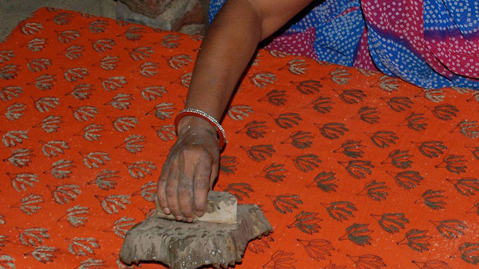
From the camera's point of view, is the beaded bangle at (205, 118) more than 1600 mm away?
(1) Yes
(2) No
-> (2) No
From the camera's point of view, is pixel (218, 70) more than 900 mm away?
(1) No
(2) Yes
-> (2) Yes
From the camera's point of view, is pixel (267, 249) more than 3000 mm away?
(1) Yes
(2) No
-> (2) No
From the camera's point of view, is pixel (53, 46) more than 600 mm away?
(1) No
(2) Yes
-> (2) Yes
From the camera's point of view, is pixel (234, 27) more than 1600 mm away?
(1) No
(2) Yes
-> (1) No
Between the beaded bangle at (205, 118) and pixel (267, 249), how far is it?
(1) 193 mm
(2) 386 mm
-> (1) 193 mm
